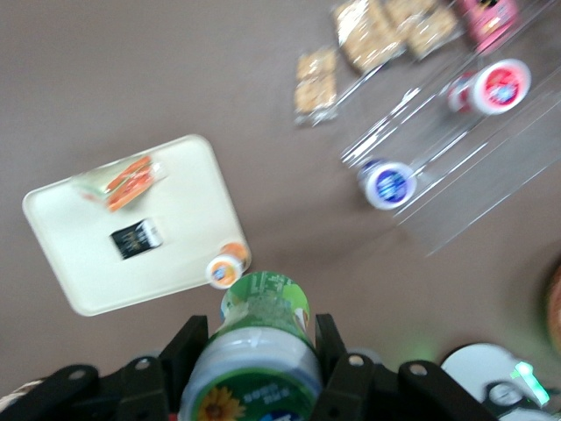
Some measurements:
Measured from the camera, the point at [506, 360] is 25 in away.
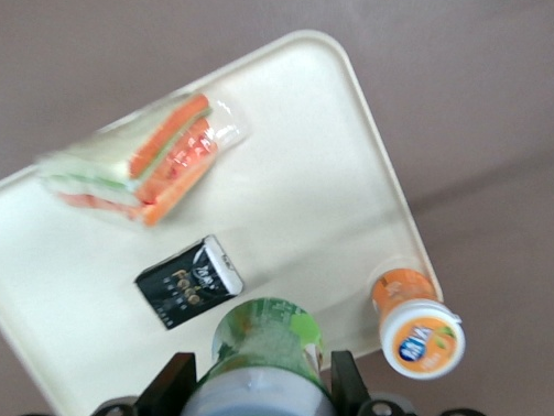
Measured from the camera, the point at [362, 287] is 14 in away.
